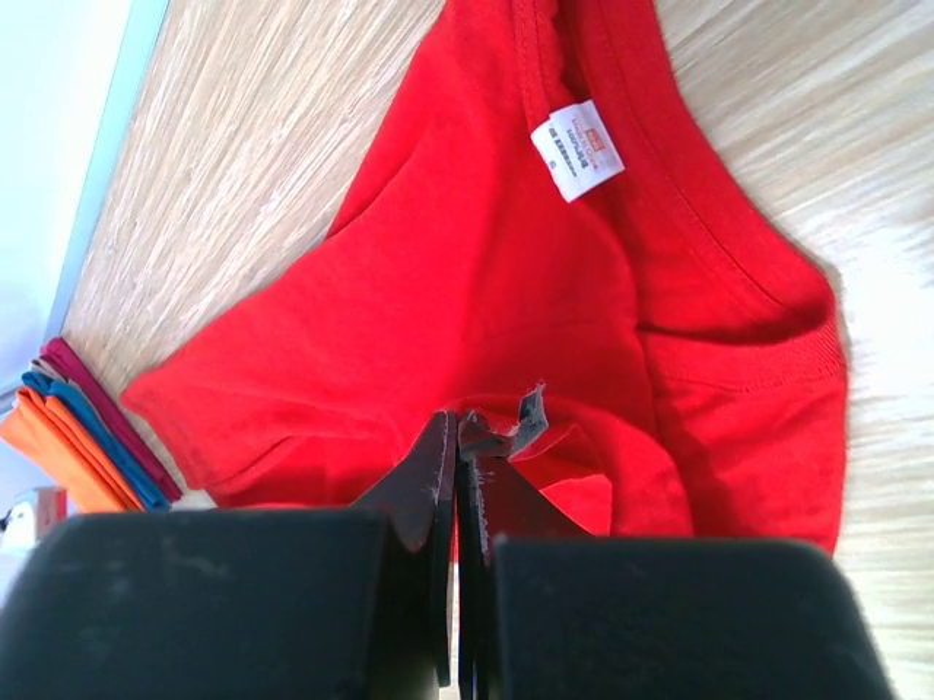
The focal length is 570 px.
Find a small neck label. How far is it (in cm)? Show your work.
Location: (572, 142)
Opposite edges: (557, 111), (596, 185)
Size in the image = √((596 − 557)² + (185 − 111)²) = 84 px
True size ≈ 2.5 cm
Distance = focal length × true size / size in the image = 570 × 2.5 / 84 = 17.0 cm
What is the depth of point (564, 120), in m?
0.176
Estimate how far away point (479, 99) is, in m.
0.200
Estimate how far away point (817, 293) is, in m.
0.178
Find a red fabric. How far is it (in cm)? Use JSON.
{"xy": [676, 328], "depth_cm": 21.2}
